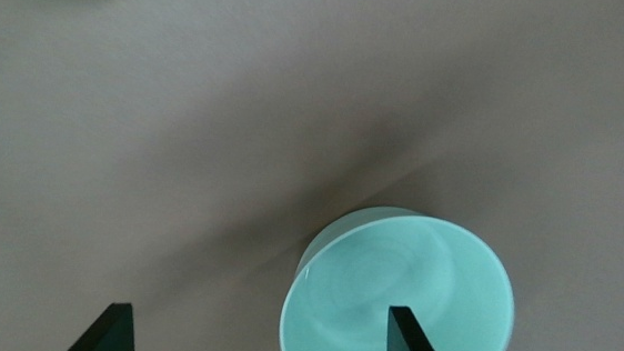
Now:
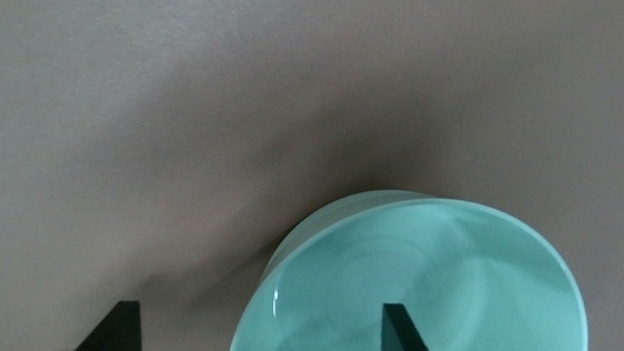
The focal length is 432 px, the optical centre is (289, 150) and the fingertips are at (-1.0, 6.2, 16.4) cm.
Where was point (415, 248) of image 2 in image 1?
[406, 247]
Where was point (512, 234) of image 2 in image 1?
[473, 245]
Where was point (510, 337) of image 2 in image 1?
[467, 317]
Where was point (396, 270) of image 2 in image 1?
[391, 262]
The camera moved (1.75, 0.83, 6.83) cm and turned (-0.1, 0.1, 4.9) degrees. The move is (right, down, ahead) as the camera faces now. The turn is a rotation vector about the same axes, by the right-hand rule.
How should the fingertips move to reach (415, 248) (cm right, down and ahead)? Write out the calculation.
In image 1: (406, 247)
Lens distortion: small
Without the rotation = (406, 247) rotated by (0.1, -0.1, -4.9) degrees = (413, 236)
Disparity in y = 236 - 248 = -12 px
Pixels from centre = 236 - 150 = 86 px
Depth = (focal length · move down - pixels from centre · move ahead) / disparity = (432 · 0.83 - 86 · 6.83) / (-12) = (358.56 - 587.38) / (-12) = -228.82 / (-12) = 19.1 cm
Right of the camera = (x - centre x) · depth / focal length = (415 - 289) · 19.1 / 432 = 5.6 cm
Down from the camera = (y - centre y) · depth / focal length = (248 - 150) · 19.1 / 432 = 4.3 cm
Offset = (right, down, depth) - fingertips = (5.6, 4.3, 19.1) - (-1.0, 6.2, 16.4) = (6.6, -1.9, 2.7) cm
Would closing now pinch that exact spot? no
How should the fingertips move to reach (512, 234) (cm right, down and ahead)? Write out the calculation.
In image 1: (473, 245)
Lens distortion: small
Without the rotation = (473, 245) rotated by (0.1, -0.1, -4.9) degrees = (479, 228)
Disparity in x = 479 - 512 = -33 px
Pixels from centre = 479 - 289 = 190 px
Depth = (focal length · move right - pixels from centre · move ahead) / disparity = (432 · 1.75 - 190 · 6.83) / (-33) = (756 - 1297.7) / (-33) = -541.7 / (-33) = 16.4 cm
Right of the camera = (x - centre x) · depth / focal length = (512 - 289) · 16.4 / 432 = 8.5 cm
Down from the camera = (y - centre y) · depth / focal length = (234 - 150) · 16.4 / 432 = 3.2 cm
Offset = (right, down, depth) - fingertips = (8.5, 3.2, 16.4) - (-1.0, 6.2, 16.4) = (9.5, -3.0, 0.0) cm
Would closing now pinch that exact spot? no
